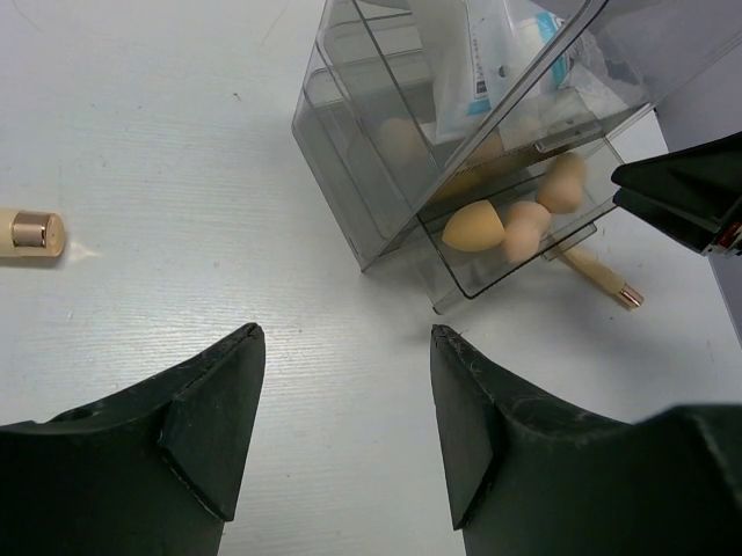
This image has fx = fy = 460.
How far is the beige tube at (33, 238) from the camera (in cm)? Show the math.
Actual size ≈ 3.1 cm
Edges: (33, 212), (33, 256)
Size in the image = 256 − 212 = 44 px
Depth = focal length × actual size ÷ size in the image = 460 × 3.1 ÷ 44 = 32.4 cm
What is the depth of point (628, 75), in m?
0.389
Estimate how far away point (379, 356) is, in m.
0.401
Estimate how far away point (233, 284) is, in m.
0.383
